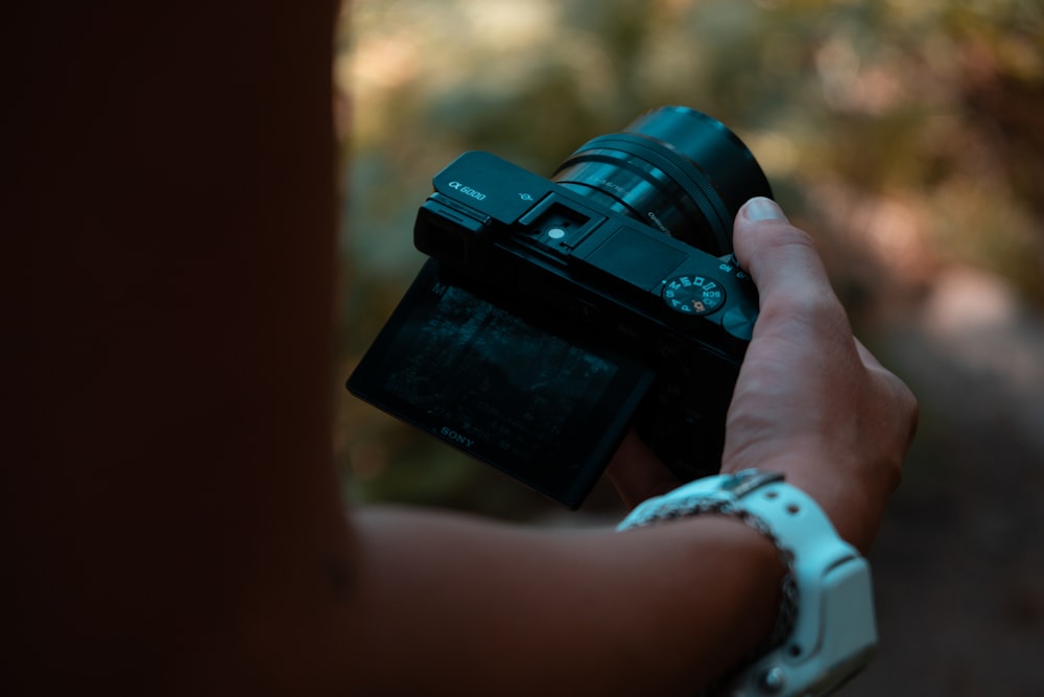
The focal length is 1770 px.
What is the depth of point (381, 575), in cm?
35.6
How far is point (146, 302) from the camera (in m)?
0.32
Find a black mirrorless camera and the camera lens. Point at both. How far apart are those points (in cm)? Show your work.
Black mirrorless camera: at (576, 304), depth ≈ 54.1 cm
Camera lens: at (670, 176), depth ≈ 56.7 cm
Difference across the image ≈ 5.2 cm
Depth difference = 56.7 - 54.1 = 2.6 cm
Straight-line distance = √(difference across the image² + depth difference²) = √(5.2² + 2.6²) = 5.8 cm
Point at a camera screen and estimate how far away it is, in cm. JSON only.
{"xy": [501, 386], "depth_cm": 52.4}
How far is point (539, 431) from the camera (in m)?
0.52
